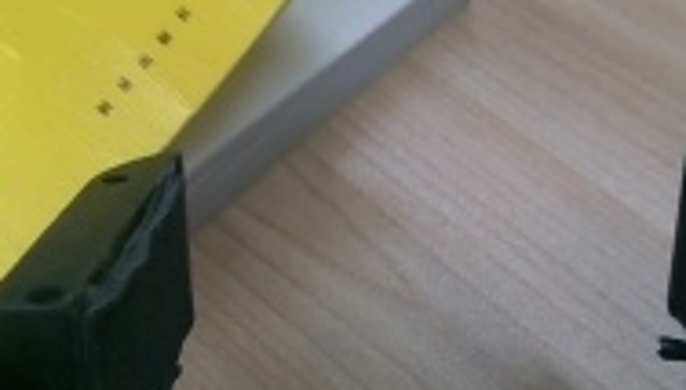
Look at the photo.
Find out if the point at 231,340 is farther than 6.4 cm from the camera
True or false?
True

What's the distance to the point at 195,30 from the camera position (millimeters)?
About 106 mm

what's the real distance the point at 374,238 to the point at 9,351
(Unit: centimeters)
About 7.6 cm

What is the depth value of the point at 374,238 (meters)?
About 0.131 m

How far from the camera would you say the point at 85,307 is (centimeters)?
About 6.2 cm

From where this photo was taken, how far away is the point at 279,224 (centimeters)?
About 13.2 cm

